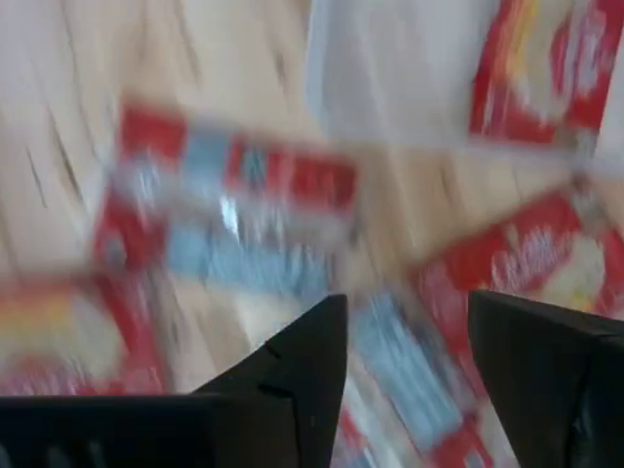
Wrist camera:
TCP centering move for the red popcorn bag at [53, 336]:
Left by 21.8 centimetres / down by 10.0 centimetres.
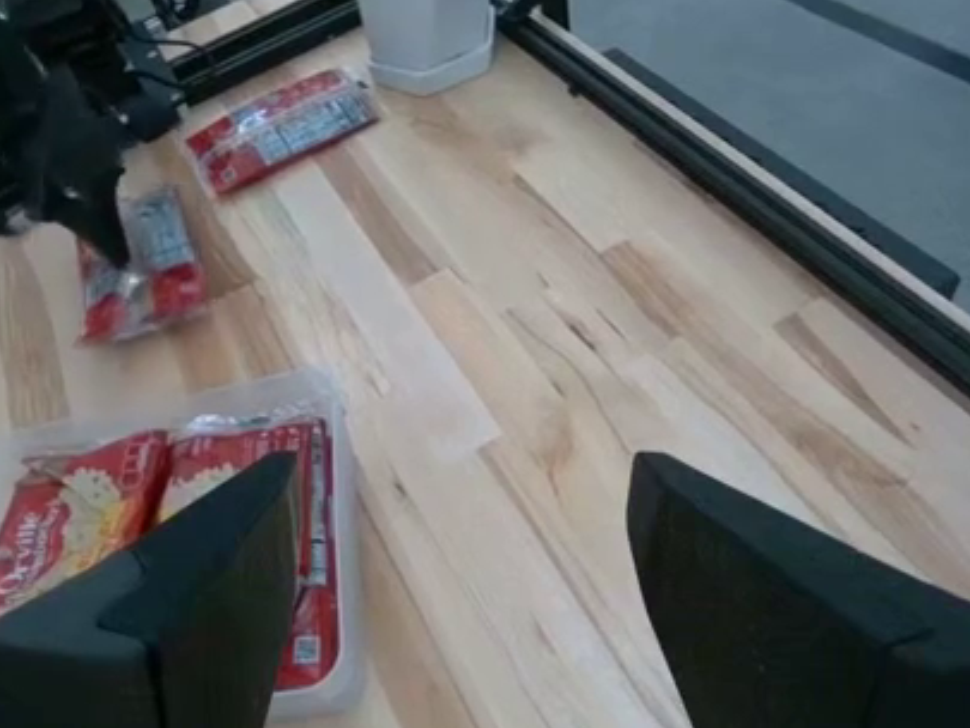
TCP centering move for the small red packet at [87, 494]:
Left by 18.7 centimetres / down by 17.7 centimetres.
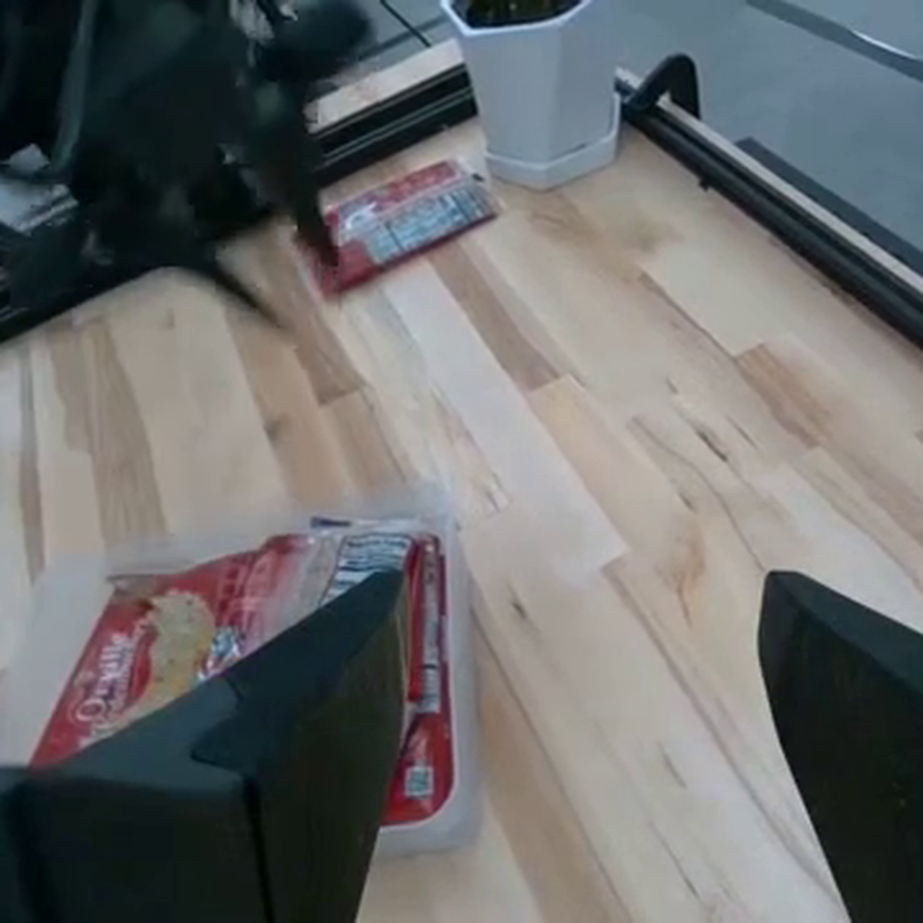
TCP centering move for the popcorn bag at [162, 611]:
Left by 20.0 centimetres / down by 17.8 centimetres.
